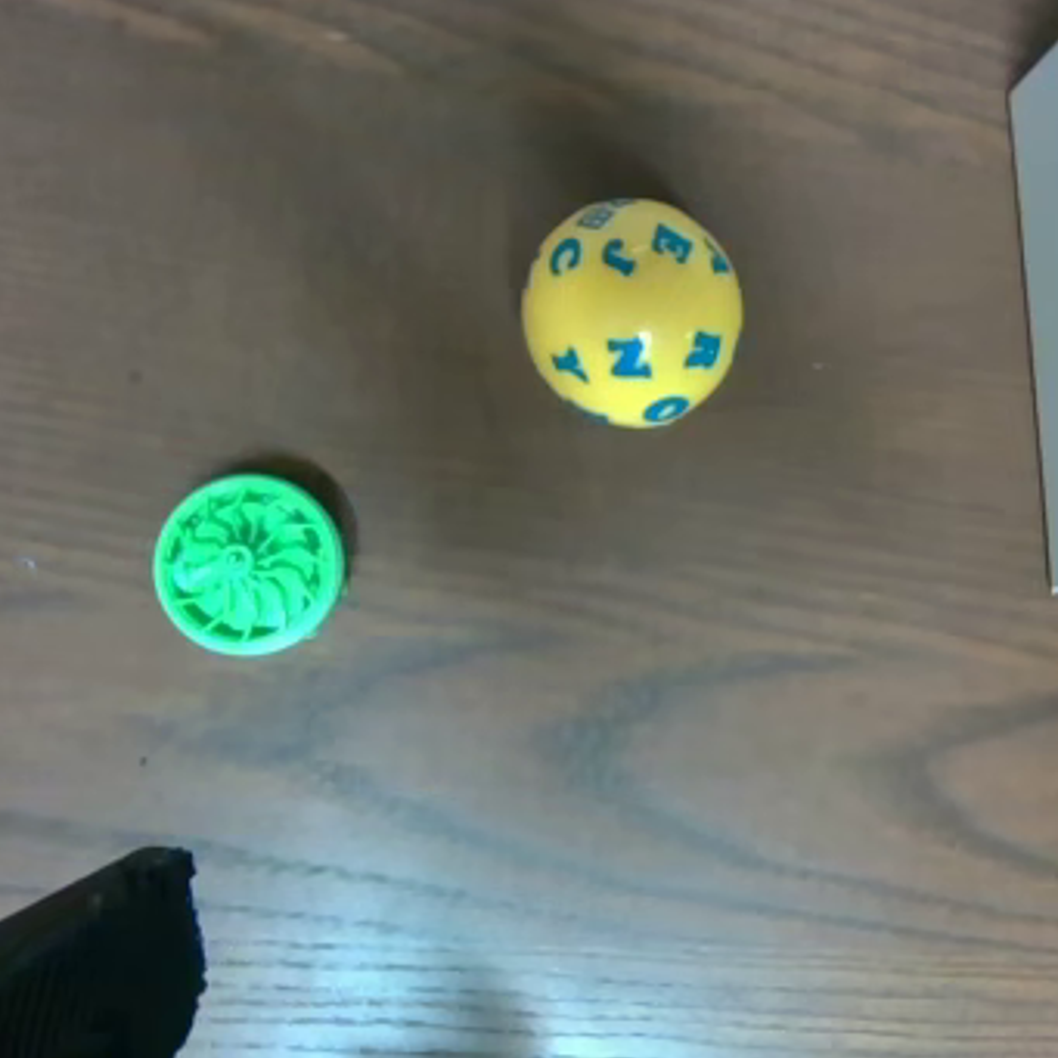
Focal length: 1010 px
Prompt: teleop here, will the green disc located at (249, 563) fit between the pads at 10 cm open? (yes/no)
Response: Yes

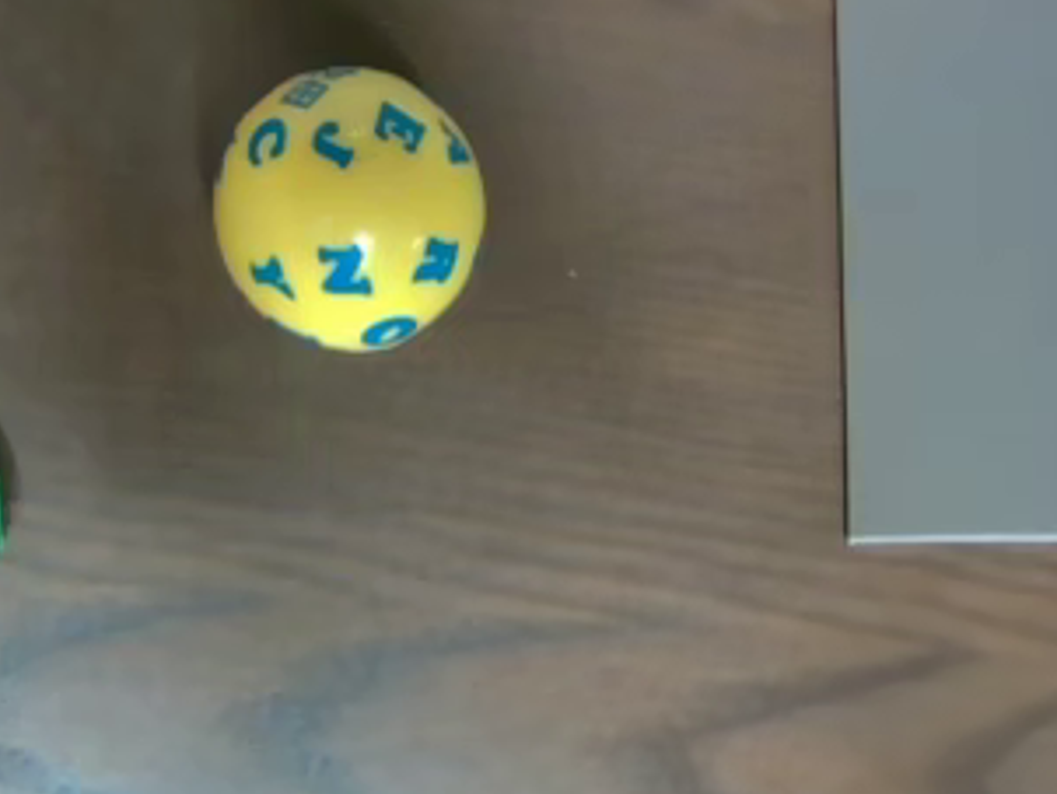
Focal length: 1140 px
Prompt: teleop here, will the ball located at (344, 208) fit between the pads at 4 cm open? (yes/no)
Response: No

